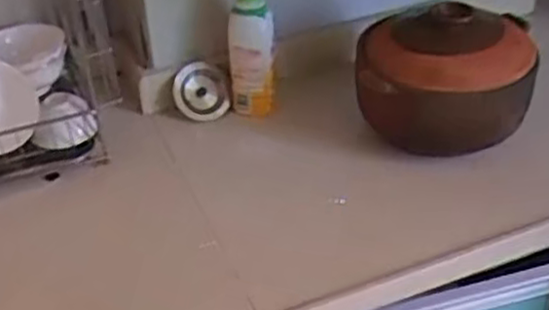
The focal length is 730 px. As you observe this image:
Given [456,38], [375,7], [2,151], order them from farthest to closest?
[375,7] → [456,38] → [2,151]

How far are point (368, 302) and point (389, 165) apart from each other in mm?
193

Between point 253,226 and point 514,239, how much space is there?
307 mm

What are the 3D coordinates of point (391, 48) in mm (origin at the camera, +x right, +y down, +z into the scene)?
(144, -132, 911)

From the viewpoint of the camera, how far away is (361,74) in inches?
35.99

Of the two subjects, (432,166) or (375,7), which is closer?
(432,166)

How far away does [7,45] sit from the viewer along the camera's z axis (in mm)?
1014

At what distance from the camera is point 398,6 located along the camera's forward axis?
1123 mm

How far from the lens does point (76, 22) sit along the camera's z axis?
0.934m

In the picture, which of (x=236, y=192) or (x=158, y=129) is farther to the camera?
(x=158, y=129)

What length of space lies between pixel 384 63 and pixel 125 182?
0.366 meters

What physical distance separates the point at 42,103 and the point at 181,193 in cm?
22.0

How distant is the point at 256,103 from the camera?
3.523 ft

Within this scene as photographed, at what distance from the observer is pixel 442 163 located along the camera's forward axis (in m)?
0.962

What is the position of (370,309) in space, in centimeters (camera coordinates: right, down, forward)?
(10.6, 17.1, 82.0)

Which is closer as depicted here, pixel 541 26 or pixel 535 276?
pixel 535 276

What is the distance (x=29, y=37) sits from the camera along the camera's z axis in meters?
1.022

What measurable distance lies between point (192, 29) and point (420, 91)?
35.7cm

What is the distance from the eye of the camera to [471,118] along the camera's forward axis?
0.978 m

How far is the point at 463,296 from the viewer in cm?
86.9

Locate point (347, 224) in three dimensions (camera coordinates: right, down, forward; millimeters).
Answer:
(90, 86, 910)

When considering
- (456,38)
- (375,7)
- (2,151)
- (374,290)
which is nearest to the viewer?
(374,290)

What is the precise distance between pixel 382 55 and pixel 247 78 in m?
0.212
